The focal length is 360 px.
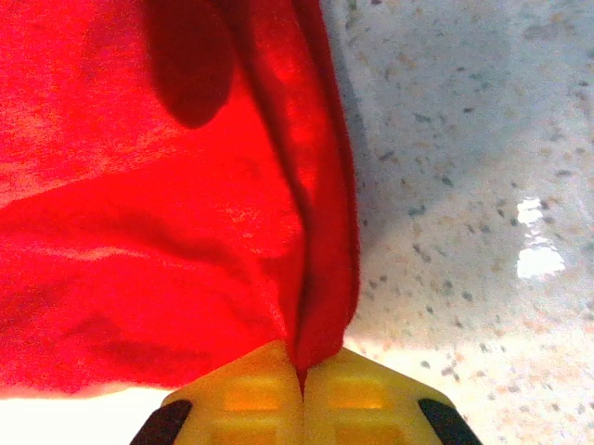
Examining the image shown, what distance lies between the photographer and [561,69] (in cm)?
6.2

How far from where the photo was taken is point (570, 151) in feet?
0.220

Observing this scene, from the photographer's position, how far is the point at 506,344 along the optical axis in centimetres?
8.7

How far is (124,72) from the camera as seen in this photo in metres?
0.080

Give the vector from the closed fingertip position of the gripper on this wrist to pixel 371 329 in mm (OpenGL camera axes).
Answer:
(18, 7, -3)

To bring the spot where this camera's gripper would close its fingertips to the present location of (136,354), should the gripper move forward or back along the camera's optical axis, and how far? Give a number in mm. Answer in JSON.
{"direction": "forward", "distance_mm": 25}

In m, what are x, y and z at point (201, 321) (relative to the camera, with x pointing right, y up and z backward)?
(-0.028, -0.028, -0.106)

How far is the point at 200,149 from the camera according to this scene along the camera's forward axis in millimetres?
84

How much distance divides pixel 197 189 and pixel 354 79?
4.4 centimetres

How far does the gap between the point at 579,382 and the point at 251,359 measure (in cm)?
7.8

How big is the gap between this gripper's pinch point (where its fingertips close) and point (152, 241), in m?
0.051

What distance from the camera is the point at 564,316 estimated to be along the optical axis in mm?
80

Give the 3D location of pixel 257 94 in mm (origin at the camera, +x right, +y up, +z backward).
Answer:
(-9, 28, -77)

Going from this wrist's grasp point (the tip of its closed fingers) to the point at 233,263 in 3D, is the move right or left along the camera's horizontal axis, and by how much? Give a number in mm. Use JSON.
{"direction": "left", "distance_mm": 18}

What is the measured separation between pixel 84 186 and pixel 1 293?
0.193 feet

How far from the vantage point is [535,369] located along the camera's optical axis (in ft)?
0.287

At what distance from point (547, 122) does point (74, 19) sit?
97 millimetres

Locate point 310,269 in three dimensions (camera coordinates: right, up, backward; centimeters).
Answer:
(0.3, -1.0, -8.8)

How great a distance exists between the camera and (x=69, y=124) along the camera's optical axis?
8.7 centimetres

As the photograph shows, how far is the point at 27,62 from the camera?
82mm

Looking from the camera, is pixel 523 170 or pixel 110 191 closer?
pixel 523 170

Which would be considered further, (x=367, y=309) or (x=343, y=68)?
(x=367, y=309)

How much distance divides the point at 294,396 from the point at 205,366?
0.057 m

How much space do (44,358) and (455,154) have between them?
0.482 ft

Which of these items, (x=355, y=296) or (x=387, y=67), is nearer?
(x=387, y=67)
